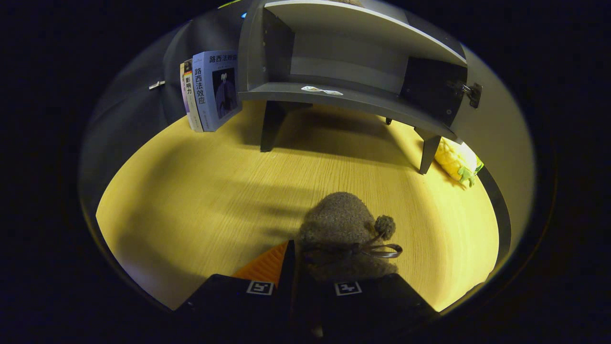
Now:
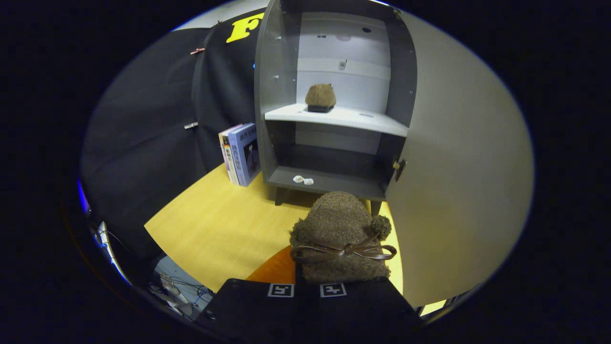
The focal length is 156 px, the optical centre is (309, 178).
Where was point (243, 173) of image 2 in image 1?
[209, 109]
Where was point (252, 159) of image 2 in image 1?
[225, 93]
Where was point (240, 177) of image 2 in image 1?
[203, 117]
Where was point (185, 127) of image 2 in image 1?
[149, 88]
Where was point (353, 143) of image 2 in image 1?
[372, 76]
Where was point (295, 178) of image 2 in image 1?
[305, 88]
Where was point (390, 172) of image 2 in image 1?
[449, 100]
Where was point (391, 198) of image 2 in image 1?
[468, 133]
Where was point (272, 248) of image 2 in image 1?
[263, 242]
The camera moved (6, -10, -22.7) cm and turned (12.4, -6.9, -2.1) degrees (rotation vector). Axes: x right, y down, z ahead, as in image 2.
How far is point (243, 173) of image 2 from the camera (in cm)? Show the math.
In image 1: (209, 109)
Lens distortion: too large to triangulate
Estimated depth ≈ 55.9 cm
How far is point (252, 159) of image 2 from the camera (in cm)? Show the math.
In image 1: (225, 93)
Lens distortion: too large to triangulate
Estimated depth ≈ 60.5 cm
